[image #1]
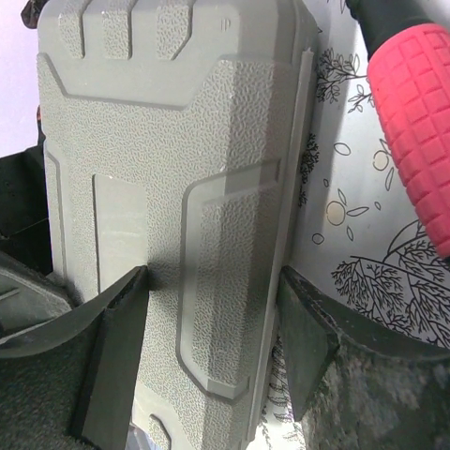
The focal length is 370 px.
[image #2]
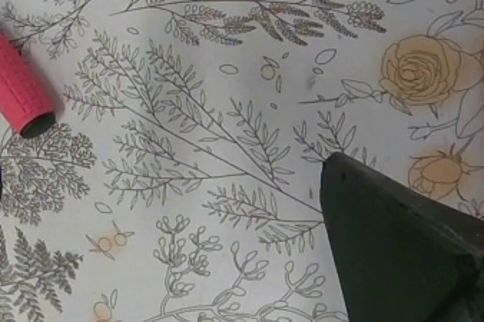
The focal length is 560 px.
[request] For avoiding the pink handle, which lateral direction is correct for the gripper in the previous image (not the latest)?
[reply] left
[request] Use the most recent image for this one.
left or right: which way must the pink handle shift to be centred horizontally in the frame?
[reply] right
